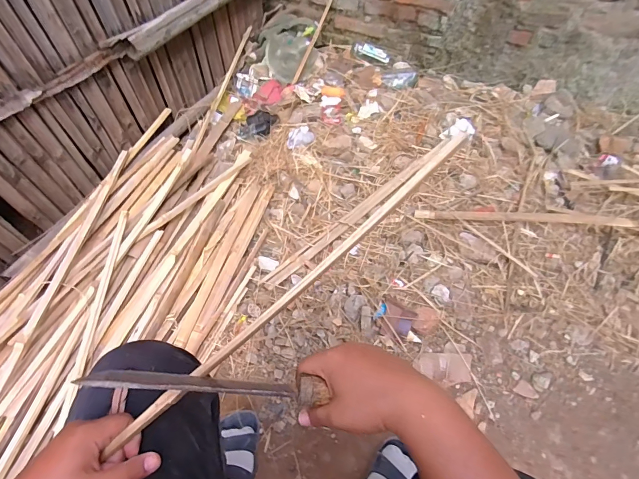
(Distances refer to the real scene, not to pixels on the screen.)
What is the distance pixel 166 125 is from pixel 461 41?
3.468 feet

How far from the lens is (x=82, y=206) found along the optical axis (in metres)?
0.952

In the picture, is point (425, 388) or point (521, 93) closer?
point (425, 388)

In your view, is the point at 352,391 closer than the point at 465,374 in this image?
Yes

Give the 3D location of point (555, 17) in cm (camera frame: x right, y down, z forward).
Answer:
(73.2, -68.7, 124.6)

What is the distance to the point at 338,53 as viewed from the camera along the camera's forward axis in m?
1.499

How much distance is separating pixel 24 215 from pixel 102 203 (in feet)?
0.596

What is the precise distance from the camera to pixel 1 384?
0.689m

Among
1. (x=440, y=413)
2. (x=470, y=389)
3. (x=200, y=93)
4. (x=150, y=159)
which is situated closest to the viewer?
(x=440, y=413)

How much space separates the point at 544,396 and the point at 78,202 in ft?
4.144

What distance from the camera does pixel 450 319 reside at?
2.863 feet

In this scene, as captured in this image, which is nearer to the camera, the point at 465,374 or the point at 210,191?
the point at 465,374

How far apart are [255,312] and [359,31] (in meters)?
1.196

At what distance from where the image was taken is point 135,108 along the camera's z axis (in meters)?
1.092

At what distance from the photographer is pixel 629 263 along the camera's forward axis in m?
0.960

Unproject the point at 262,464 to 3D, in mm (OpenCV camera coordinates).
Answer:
(-120, 471, 715)

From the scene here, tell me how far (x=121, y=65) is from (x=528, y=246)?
3.938 feet

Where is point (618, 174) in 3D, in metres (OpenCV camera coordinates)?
(0.869, -0.182, 1.140)

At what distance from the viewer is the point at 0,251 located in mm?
835

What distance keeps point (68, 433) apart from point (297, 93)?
4.152 ft

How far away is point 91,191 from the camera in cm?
99.9

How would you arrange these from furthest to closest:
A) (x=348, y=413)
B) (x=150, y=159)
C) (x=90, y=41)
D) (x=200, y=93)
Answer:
(x=200, y=93) > (x=150, y=159) > (x=90, y=41) > (x=348, y=413)

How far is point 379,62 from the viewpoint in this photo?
1470mm
